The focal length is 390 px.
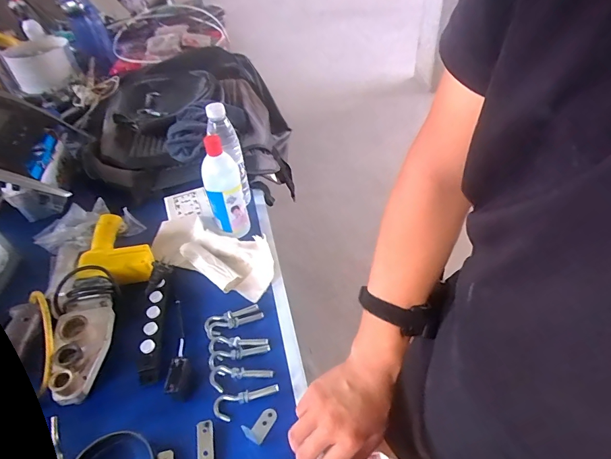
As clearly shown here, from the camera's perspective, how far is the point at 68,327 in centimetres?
55.9

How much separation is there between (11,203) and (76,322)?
403 mm

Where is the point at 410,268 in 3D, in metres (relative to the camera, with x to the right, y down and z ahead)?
(0.105, 0.039, 0.390)

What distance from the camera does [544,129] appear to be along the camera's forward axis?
20.4cm

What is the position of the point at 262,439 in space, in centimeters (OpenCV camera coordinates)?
(-5.4, 25.9, 47.8)

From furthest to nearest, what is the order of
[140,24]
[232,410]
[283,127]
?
[140,24]
[283,127]
[232,410]

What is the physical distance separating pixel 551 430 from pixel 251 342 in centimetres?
42.7

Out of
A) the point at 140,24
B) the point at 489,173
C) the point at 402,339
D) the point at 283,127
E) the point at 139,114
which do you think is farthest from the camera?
the point at 140,24

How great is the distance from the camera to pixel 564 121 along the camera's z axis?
7.44 inches

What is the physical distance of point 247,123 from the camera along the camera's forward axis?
38.15 inches

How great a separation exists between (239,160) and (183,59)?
2.157ft

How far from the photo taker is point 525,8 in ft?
0.64

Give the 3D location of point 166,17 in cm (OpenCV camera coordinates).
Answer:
(-61.1, -93.0, 170.2)

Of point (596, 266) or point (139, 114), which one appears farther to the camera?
point (139, 114)

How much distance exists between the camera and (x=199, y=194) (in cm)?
81.5

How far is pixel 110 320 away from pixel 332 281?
3.685 feet

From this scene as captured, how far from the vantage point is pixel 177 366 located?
52.6 cm

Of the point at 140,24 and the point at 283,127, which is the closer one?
the point at 283,127

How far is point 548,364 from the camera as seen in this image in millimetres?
207

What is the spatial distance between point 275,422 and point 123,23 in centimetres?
176.4

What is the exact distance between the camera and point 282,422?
496 millimetres

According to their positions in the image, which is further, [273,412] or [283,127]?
[283,127]

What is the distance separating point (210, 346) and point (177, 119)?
58.2cm
